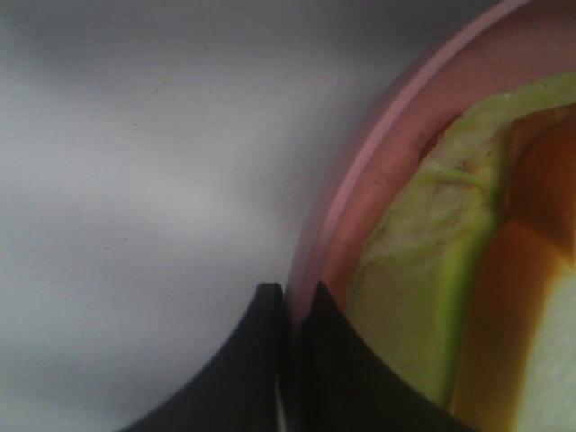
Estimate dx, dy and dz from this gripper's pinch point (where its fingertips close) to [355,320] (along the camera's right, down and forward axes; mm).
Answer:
(18, 1, 0)

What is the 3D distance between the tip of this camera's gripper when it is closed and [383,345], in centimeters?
2.6

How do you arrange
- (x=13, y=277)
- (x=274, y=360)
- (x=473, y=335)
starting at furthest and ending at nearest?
(x=13, y=277), (x=473, y=335), (x=274, y=360)

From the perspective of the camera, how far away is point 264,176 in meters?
0.225

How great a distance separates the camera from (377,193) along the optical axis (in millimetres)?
119

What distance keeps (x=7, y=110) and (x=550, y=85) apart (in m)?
0.194

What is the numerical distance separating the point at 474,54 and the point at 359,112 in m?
0.120

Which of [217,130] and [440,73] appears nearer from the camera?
[440,73]

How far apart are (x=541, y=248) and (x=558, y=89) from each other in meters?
0.047

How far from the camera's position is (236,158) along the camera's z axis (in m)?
0.219

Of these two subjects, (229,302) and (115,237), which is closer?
(115,237)

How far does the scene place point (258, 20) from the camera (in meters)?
0.210

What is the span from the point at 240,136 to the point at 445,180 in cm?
12.0

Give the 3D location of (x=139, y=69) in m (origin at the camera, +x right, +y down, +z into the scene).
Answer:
(-0.065, -0.056, 0.197)

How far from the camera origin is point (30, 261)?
7.72 inches

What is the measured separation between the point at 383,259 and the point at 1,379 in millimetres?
184

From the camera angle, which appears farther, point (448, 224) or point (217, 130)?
point (217, 130)

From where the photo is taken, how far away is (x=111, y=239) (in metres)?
0.206

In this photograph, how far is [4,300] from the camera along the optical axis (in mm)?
196

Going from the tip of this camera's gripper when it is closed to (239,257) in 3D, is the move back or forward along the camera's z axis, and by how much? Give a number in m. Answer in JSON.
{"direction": "forward", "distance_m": 0.109}

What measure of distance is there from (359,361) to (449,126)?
0.229 feet

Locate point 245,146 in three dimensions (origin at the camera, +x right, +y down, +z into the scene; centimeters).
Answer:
(-2.1, -2.6, 21.9)

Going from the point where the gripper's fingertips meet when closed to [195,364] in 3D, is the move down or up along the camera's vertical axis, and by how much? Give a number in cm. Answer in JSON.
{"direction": "down", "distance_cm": 5.3}

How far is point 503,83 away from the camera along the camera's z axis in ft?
0.399

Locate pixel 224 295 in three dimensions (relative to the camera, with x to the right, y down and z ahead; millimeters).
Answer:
(-32, 49, 230)

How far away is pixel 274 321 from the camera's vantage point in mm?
95

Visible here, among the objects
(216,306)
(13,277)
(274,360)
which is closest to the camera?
(274,360)
